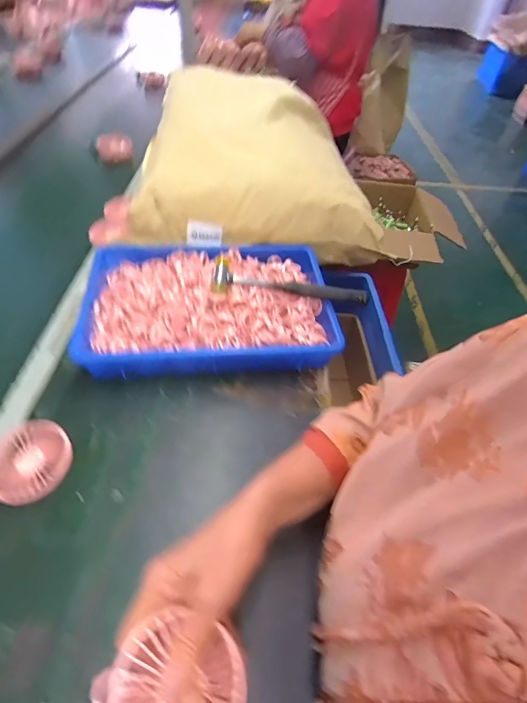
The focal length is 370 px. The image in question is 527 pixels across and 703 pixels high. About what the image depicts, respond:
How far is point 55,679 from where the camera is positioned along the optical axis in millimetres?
314

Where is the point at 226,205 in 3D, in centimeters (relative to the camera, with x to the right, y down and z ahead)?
(-6.3, -24.8, 62.4)

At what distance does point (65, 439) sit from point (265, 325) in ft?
0.95

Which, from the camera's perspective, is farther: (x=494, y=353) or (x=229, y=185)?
(x=229, y=185)

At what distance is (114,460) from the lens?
1.445ft

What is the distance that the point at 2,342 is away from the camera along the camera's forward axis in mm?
951

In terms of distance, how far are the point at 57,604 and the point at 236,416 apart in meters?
0.27

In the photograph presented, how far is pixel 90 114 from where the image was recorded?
172.8 centimetres

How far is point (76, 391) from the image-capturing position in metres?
0.49

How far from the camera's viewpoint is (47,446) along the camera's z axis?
43.2 centimetres

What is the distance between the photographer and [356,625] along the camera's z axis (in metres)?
0.24

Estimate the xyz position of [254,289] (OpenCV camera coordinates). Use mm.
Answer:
(-14, -91, 546)

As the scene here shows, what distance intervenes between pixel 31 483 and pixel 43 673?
0.17 meters

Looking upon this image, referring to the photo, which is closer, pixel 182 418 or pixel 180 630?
pixel 180 630

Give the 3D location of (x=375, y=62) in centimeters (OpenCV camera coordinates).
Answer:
(64.7, -166.5, 211.7)

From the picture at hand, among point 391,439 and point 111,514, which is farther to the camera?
point 111,514

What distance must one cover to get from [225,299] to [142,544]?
1.055 ft

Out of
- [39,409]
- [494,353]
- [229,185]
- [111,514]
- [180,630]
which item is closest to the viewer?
[494,353]

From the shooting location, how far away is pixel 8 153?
1511 millimetres

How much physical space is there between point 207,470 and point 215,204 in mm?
430

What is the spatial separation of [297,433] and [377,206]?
939 millimetres

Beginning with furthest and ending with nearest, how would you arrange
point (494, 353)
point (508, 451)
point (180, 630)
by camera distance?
point (180, 630) > point (494, 353) > point (508, 451)

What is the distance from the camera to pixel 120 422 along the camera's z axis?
1.551 feet
